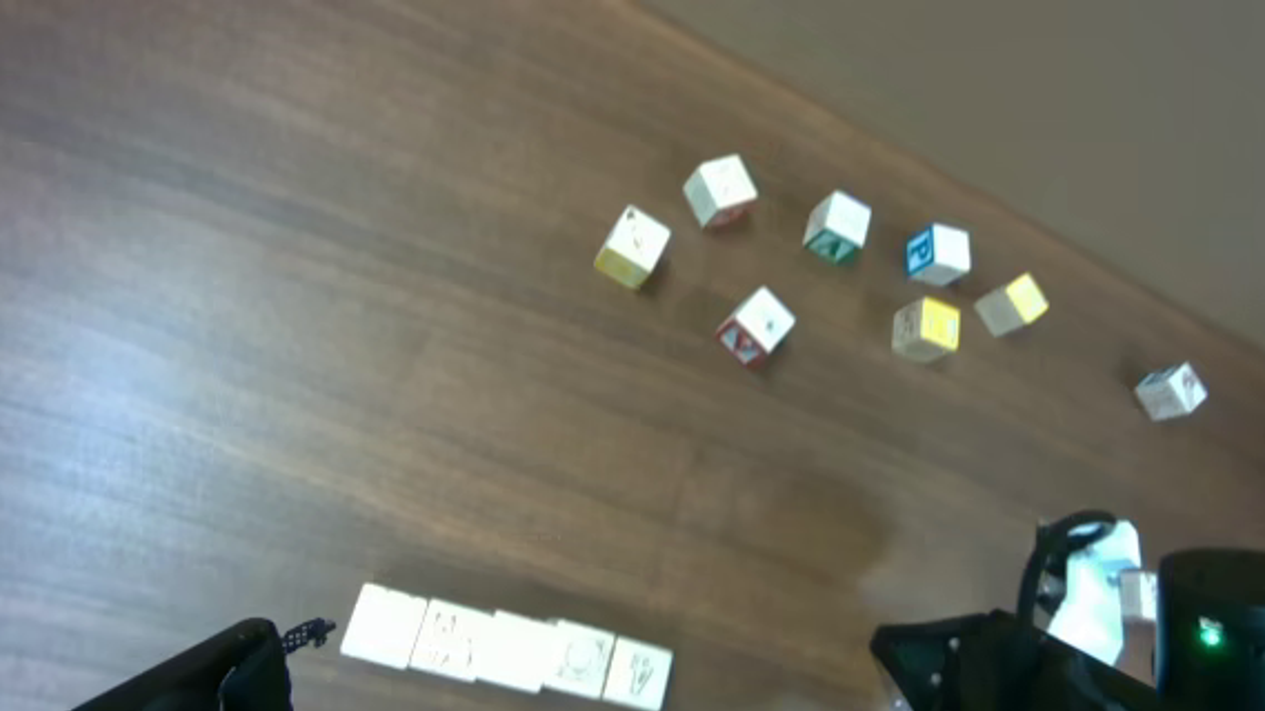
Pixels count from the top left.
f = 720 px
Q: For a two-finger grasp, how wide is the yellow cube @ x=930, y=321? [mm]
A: 40 millimeters
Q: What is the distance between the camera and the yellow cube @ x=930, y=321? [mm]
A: 469 millimeters
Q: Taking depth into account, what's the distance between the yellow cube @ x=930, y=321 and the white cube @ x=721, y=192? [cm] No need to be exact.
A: 16 centimeters
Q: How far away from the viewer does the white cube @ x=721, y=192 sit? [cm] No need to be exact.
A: 44 centimeters
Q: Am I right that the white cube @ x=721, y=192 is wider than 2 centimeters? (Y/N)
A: Y
